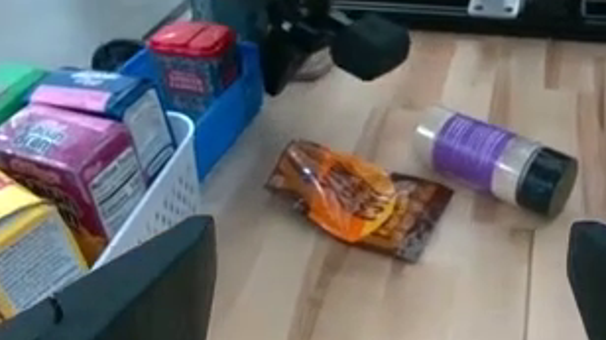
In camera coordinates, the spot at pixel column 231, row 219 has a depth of 47 cm.
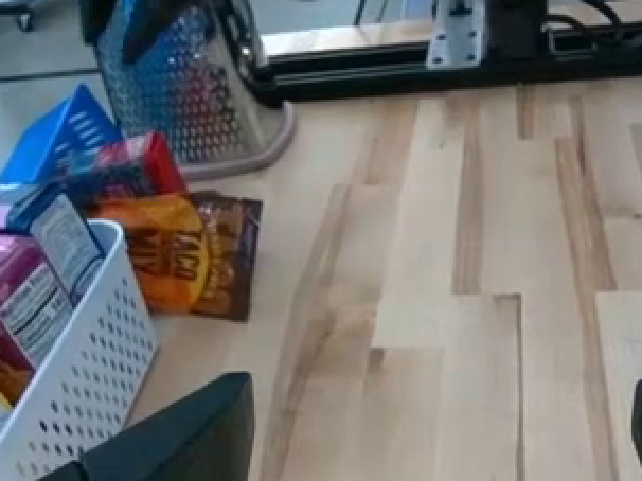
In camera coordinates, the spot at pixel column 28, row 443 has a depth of 30 cm.
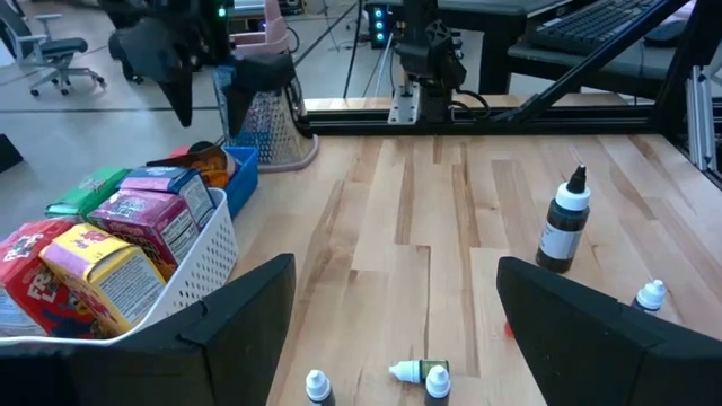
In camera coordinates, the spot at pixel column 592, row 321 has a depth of 7 cm.
